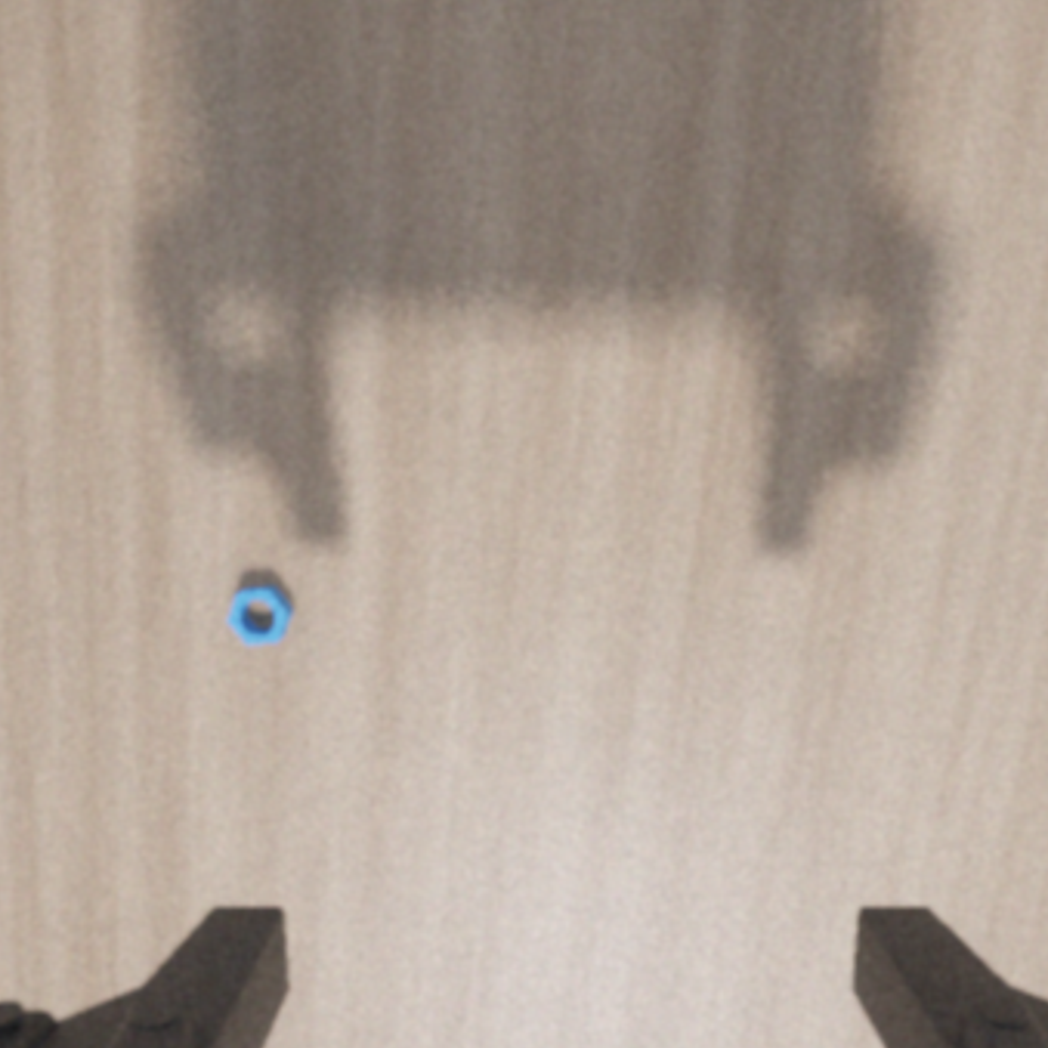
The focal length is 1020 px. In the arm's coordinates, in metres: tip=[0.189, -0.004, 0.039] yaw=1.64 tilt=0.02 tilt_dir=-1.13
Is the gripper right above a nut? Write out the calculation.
Nut: pixel (248, 626)
Spot straight below the gripper: (568, 762)
Gap right in the image ≈ -0.058 m
Gap up in the image ≈ 0.027 m
Image right, in the arm's axes = (cos(yaw), sin(yaw)) = (cos(1.64), sin(1.64)) = (-0.069, 0.998)
Image up, in the arm's axes = (-sin(yaw), cos(yaw)) = (-0.998, -0.069)
Move = gap right · image right + gap up · image up = -0.058 · (-0.069, 0.998) + 0.027 · (-0.998, -0.069) = (-0.023, -0.060) m
New position = tip + move = (0.189, -0.004) + (-0.023, -0.060) = (0.166, -0.064) m
Length of the move = √((-0.023)² + (-0.060)²) = 0.064 m
Lined up (within 0.02 m)? 0.064 ≥ 0.02, so no
